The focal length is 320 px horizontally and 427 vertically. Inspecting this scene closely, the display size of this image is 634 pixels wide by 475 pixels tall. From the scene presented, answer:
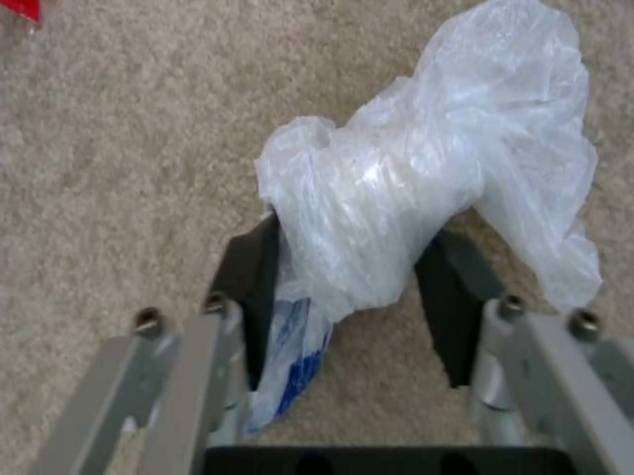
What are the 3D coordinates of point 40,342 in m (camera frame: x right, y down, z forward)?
(-0.158, 0.045, 0.179)

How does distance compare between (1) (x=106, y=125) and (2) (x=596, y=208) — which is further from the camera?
(1) (x=106, y=125)

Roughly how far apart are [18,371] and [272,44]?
199mm

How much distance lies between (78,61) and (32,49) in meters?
0.04

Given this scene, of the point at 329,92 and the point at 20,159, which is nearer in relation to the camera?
the point at 329,92

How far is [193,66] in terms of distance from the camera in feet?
0.58

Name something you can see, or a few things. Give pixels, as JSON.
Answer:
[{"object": "crumpled white-and-blue plastic wrapper", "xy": [423, 198]}]

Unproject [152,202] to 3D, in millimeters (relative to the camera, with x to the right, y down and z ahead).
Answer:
(-91, -14, 173)

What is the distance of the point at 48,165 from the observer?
0.633ft

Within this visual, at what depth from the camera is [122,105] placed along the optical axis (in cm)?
18.6

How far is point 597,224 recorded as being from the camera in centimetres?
12.9

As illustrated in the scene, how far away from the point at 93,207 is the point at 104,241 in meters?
0.02

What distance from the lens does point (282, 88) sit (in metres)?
0.16

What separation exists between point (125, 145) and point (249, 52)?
8.3cm

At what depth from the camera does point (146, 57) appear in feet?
0.61

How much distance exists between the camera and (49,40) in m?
0.20

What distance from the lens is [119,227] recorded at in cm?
17.7

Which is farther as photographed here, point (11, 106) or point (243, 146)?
point (11, 106)
